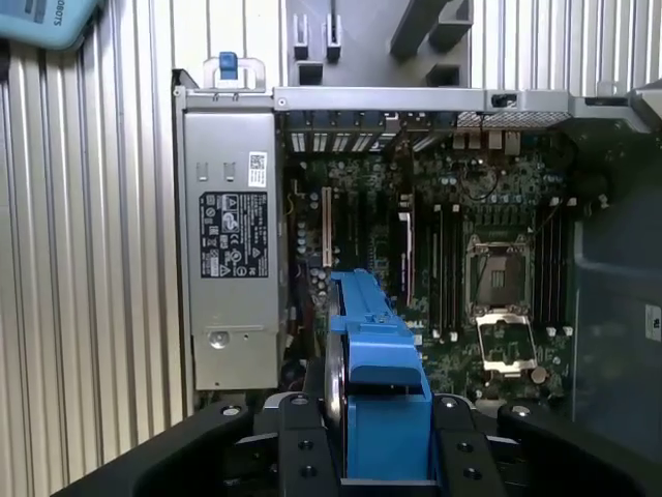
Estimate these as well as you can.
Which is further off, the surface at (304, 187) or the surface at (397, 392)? surface at (304, 187)
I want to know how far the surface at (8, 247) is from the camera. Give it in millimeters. 448
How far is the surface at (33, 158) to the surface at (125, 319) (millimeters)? 203
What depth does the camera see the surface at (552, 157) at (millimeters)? 458
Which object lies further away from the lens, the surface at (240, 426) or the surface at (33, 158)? surface at (33, 158)
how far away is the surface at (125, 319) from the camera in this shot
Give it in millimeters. 464
